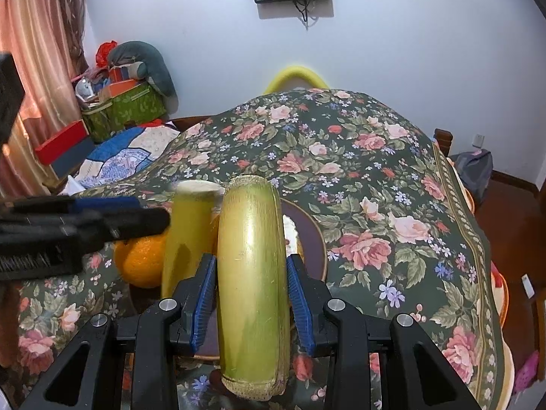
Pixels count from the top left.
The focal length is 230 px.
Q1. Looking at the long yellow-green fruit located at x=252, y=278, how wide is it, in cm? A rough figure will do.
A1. I'd say 3 centimetres.

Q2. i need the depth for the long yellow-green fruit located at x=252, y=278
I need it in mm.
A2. Depth: 99 millimetres.

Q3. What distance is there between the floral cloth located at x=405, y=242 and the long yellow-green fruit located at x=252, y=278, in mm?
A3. Looks like 198 millimetres.

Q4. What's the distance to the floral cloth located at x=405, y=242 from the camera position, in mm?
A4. Roughly 207 millimetres from the viewpoint.

